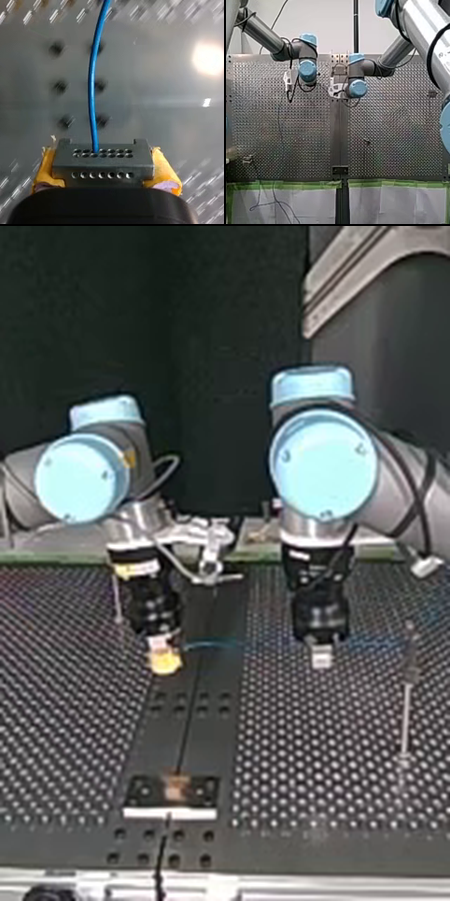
Tell me if the spot at pixel (40, 181) is farther away than the spot at pixel (134, 26).
a) Yes b) No
b)
Tell me if the spot at pixel (153, 182) is farther away than the spot at pixel (12, 145).
a) No b) Yes
a)
For this image, determine the depth of the spot at pixel (14, 106).
a) 224 mm b) 446 mm
a)
Has the spot at pixel (173, 145) got more than 500 mm of space between it and the camera?
a) No b) Yes
a)
Could you estimate how far the spot at pixel (106, 98) is from the camera?
a) 91 mm b) 143 mm c) 224 mm
c)
Distance between the spot at pixel (106, 98) and the spot at pixel (153, 182) please
a) 122 mm b) 195 mm
a)
Judging from the image, how far is the spot at pixel (12, 145) from the spot at pixel (14, 106)?
a) 34 mm b) 20 mm
a)
